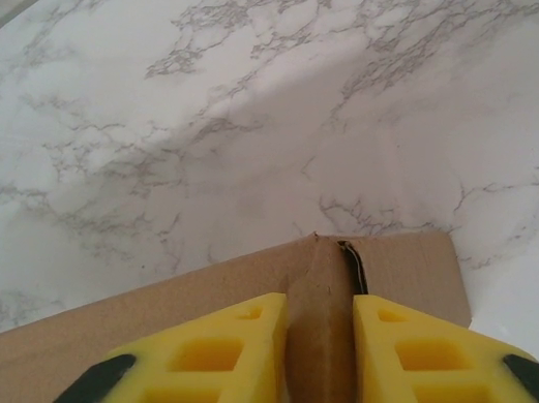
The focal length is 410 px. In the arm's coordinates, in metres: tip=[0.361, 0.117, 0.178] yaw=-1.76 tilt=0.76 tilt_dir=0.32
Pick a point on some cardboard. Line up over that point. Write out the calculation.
Cardboard: at (418, 262)
Where the gripper would land: (321, 315)
Gap right in the picture ≈ 0.008 m
Gap up in the picture ≈ 0.010 m
Picture right, in the arm's axes = (cos(yaw), sin(yaw)) = (cos(-1.76), sin(-1.76)) = (-0.188, -0.982)
Picture up, in the arm's axes = (-sin(yaw), cos(yaw)) = (0.982, -0.188)
Move = gap right * picture right + gap up * picture up = 0.008 * (-0.188, -0.982) + 0.010 * (0.982, -0.188) = (0.008, -0.010) m
Goal = tip + move = (0.361, 0.117) + (0.008, -0.010) = (0.369, 0.107) m
Length of the move = sqrt(0.008^2 + (-0.010)^2) = 0.013 m
Lined up to begin with (within 0.02 m)? 0.013 < 0.02, so yes
